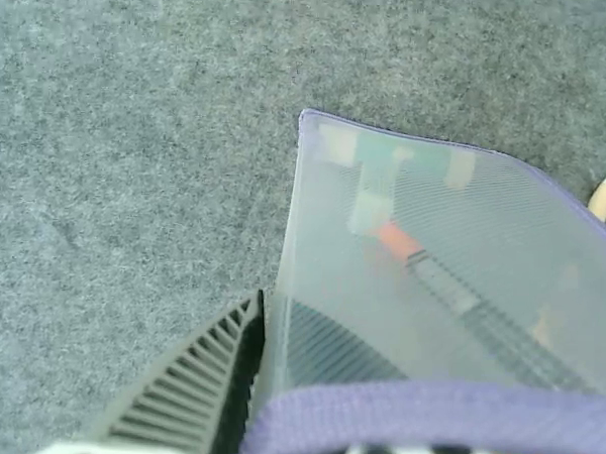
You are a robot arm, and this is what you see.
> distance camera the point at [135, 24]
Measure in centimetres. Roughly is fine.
25 centimetres
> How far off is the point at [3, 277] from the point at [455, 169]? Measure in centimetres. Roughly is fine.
25 centimetres
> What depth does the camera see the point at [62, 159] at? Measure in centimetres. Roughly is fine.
25 centimetres
